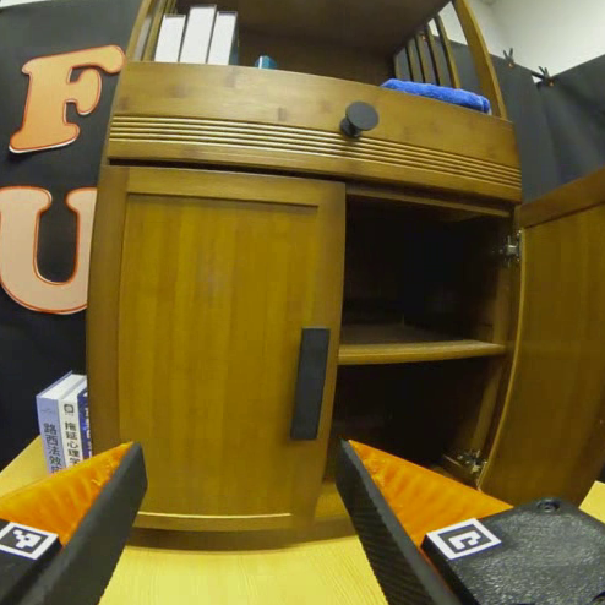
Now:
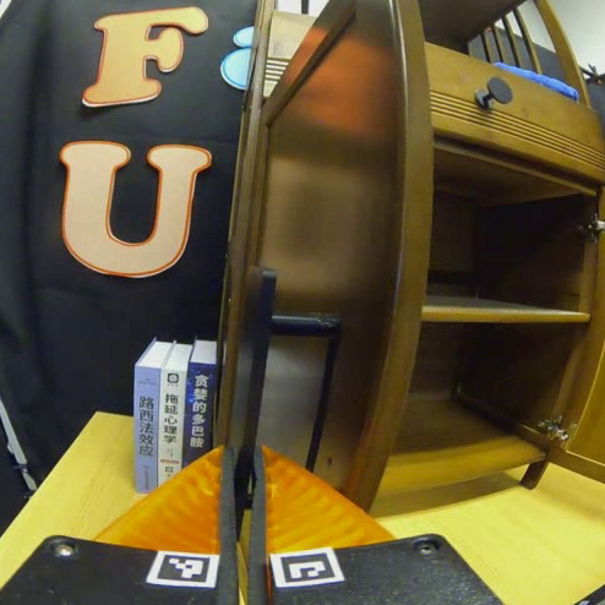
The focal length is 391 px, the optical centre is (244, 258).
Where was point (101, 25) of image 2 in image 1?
[27, 69]
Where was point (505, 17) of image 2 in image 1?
[426, 26]
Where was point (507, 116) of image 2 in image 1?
[381, 142]
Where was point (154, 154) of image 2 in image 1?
[72, 198]
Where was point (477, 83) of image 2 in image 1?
[342, 110]
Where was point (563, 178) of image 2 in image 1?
[460, 201]
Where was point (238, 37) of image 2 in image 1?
hidden
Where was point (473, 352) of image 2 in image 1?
[401, 377]
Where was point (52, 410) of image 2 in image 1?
[6, 434]
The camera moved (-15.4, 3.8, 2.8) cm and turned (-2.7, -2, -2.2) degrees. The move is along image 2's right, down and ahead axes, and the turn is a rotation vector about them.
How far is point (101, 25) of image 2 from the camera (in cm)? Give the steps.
Same point in image 1: (27, 69)
Lens distortion: too large to triangulate
Depth: about 74.3 cm
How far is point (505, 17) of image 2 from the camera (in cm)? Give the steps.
Same point in image 1: (426, 26)
Lens distortion: too large to triangulate
Depth: about 60.1 cm
